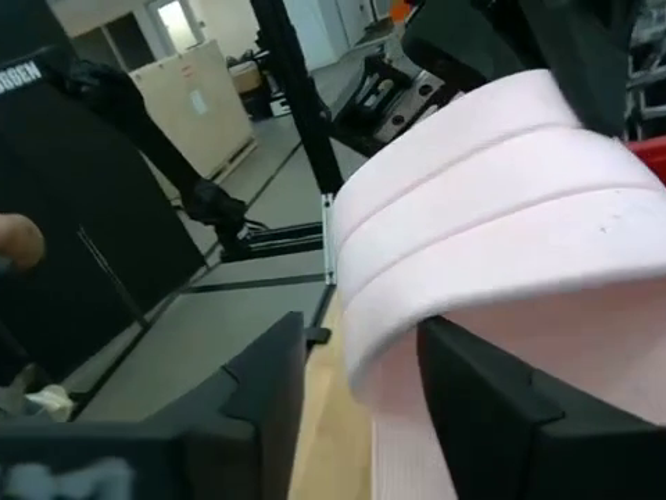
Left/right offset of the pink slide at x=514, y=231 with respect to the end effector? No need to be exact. Right by 3 cm.
